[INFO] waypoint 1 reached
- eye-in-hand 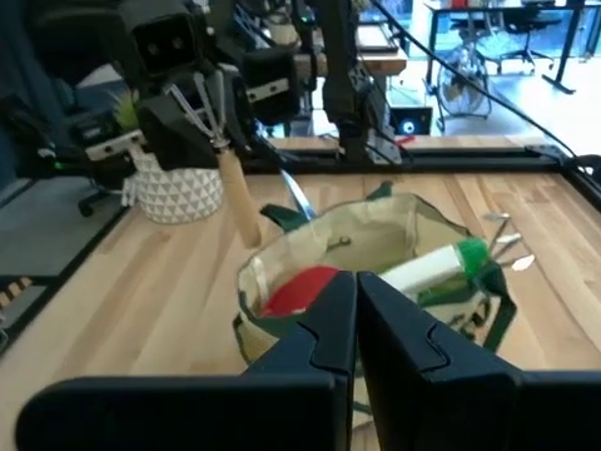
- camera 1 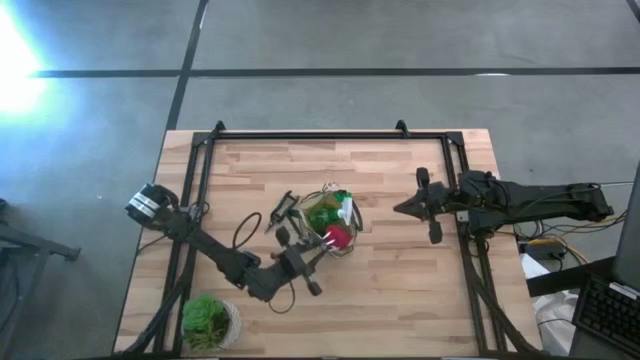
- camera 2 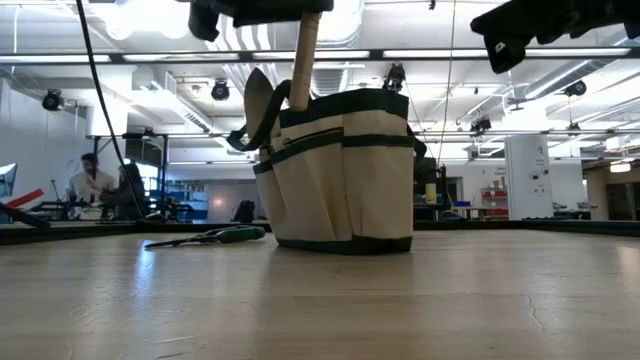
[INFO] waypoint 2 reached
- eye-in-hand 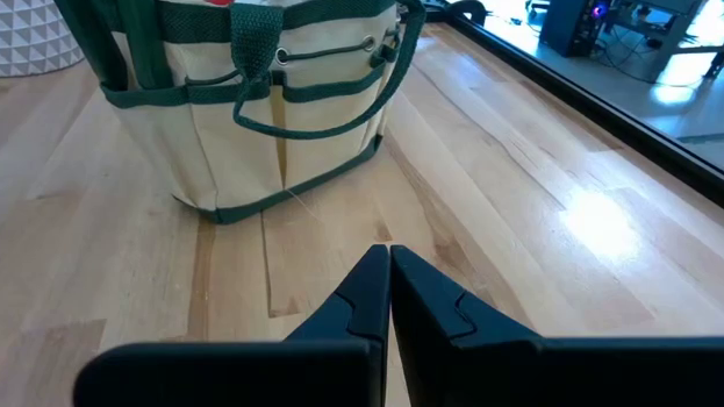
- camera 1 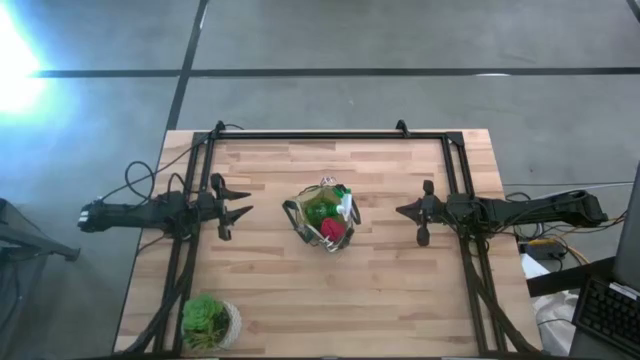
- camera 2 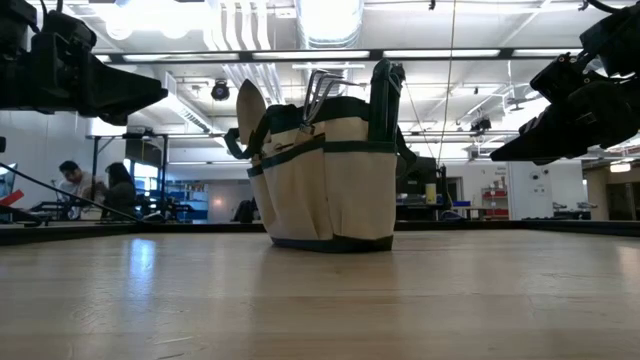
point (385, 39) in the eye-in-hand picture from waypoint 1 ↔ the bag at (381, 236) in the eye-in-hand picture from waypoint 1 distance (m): 1.754
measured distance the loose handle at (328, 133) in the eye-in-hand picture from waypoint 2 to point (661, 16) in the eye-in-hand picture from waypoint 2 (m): 3.752
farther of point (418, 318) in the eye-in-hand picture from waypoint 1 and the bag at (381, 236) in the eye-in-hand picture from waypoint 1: bag at (381, 236) in the eye-in-hand picture from waypoint 1
